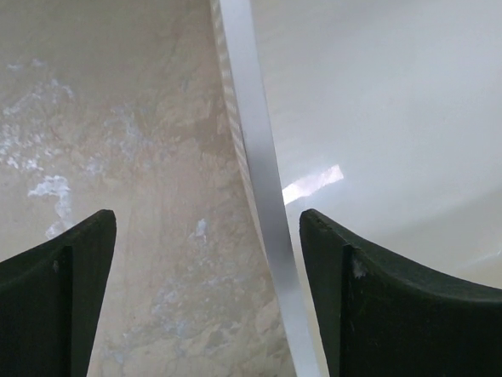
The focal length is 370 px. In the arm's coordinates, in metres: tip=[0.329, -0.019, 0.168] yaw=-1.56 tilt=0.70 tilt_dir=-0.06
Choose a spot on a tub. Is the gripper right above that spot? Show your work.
Tub: at (252, 138)
Where the gripper would land: (199, 160)
Error right in the picture ≈ 0.015 m
Error up in the picture ≈ 0.034 m
Picture right, in the arm's axes = (cos(yaw), sin(yaw)) = (cos(-1.56), sin(-1.56)) = (0.011, -1.000)
Picture up, in the arm's axes = (-sin(yaw), cos(yaw)) = (1.000, 0.011)
Move = error right × picture right + error up × picture up = 0.015 × (0.011, -1.000) + 0.034 × (1.000, 0.011) = (0.034, -0.015) m
Goal = tip + move = (0.329, -0.019) + (0.034, -0.015) = (0.363, -0.034) m
Distance to move = √(0.034² + (-0.015)²) = 0.037 m
Lined up (within 0.02 m)? 0.037 ≥ 0.02, so no
